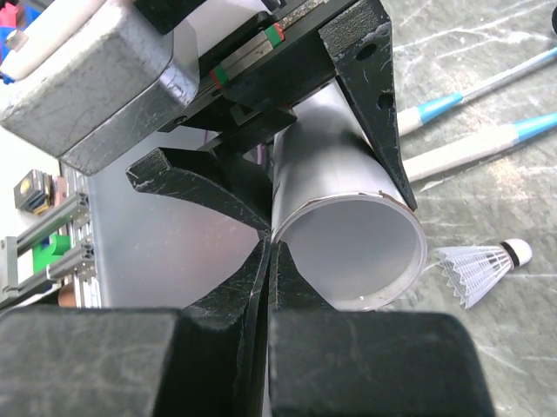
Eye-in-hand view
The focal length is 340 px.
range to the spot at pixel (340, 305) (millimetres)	166
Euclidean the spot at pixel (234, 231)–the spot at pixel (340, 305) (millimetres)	363
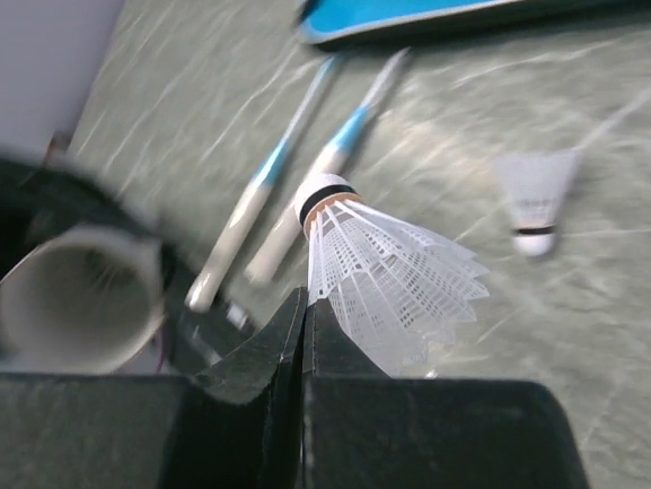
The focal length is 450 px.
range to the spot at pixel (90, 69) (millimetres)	727
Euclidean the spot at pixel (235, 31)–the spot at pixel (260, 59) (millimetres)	64
